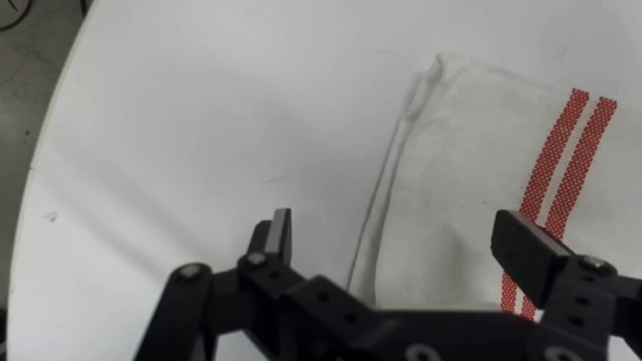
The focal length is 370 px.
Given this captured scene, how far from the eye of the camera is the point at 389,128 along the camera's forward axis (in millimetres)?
182

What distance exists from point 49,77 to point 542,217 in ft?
3.560

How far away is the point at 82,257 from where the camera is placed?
0.637 ft

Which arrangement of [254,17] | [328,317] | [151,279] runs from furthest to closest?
[151,279] > [254,17] > [328,317]

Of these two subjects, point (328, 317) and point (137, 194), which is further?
point (137, 194)

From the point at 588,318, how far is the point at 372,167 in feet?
0.369

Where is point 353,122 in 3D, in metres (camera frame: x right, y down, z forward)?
(0.016, -0.029, 0.181)

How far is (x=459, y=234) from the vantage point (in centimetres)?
19.1

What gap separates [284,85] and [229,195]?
0.202 feet

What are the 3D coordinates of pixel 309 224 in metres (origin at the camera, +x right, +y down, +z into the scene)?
(-0.006, 0.023, 0.191)

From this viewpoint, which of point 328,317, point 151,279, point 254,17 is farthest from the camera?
point 151,279

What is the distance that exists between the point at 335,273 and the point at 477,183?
0.086 m

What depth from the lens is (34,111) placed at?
2.995 ft

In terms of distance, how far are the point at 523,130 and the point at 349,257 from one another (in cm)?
10.8

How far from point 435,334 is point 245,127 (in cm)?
13.2

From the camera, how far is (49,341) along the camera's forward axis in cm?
20.4

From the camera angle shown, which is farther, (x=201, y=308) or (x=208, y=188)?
(x=208, y=188)

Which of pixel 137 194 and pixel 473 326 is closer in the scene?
pixel 473 326

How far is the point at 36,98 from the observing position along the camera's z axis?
90.7cm

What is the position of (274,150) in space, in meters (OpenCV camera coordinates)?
(-0.024, -0.015, 0.183)

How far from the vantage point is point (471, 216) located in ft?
0.623

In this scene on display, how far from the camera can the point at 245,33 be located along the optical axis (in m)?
0.173

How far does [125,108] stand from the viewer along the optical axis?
179mm
